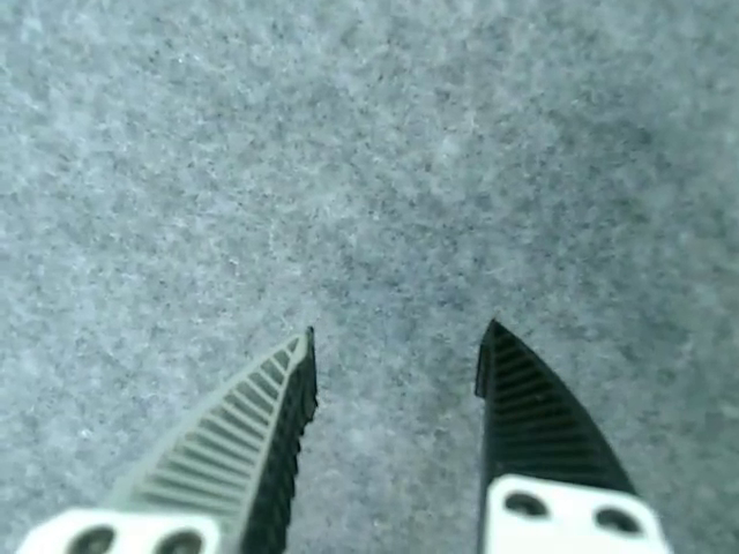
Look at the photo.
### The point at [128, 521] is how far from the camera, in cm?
7.0 cm

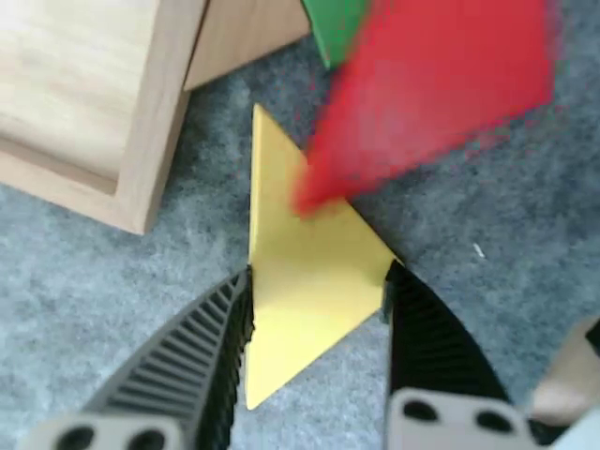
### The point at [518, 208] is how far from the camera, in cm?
11.5 cm

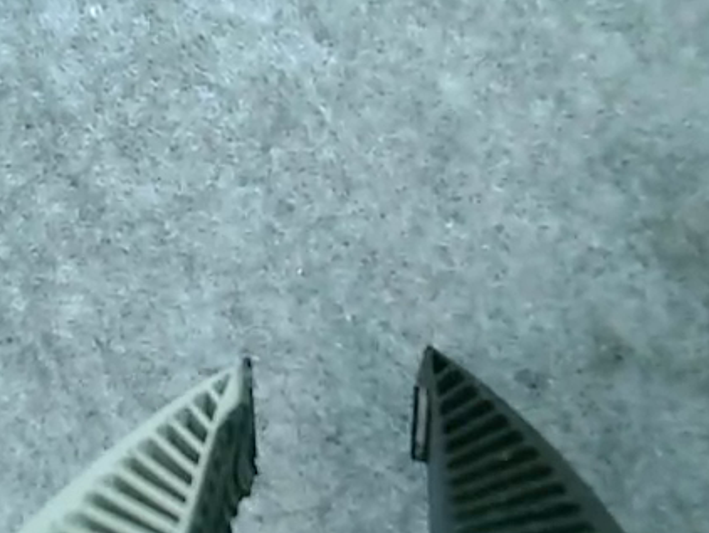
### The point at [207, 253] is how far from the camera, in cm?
14.3 cm

